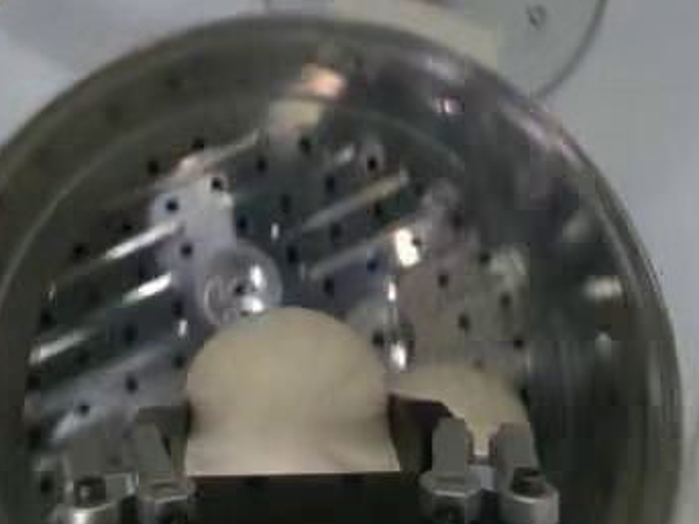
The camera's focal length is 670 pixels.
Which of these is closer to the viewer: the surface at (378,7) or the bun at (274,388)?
the bun at (274,388)
